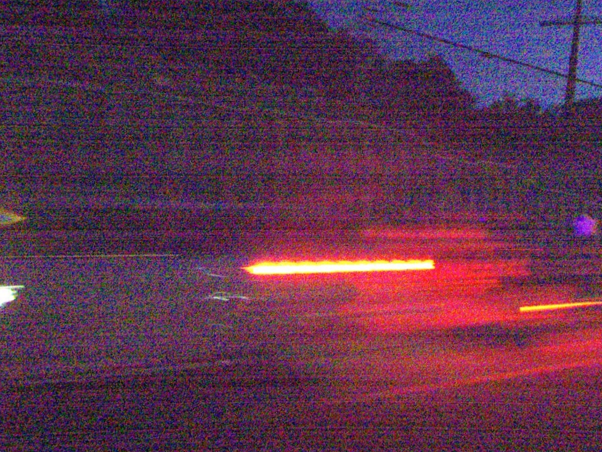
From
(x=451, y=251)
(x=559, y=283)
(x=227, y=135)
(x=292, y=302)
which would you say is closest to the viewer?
(x=292, y=302)

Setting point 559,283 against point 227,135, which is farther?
point 227,135

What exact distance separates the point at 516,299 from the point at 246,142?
4939cm

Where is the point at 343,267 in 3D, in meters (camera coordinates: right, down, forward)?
(0.40, 0.38, 5.64)

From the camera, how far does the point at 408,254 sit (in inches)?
238

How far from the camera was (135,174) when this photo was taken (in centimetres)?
5077

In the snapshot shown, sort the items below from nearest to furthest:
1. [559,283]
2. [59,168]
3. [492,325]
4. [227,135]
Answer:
1. [559,283]
2. [492,325]
3. [59,168]
4. [227,135]

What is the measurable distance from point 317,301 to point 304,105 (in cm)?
7307

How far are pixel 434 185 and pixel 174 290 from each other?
63.3 m

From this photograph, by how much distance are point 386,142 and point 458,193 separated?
36.1ft

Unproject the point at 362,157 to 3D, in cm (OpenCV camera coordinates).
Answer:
(636, -673, 6170)

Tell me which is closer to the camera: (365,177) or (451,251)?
(451,251)

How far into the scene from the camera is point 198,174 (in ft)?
174

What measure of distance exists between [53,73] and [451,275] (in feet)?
164

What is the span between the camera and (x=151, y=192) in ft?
168

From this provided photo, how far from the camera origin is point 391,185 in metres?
62.3

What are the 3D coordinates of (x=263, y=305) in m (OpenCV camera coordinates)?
(-0.32, 0.65, 5.27)

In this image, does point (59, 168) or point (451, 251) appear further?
point (59, 168)

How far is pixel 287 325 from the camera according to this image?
17.6 ft

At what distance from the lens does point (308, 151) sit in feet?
190

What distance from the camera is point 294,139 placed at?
5813 cm

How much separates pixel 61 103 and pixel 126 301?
158 feet

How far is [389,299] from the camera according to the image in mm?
5857
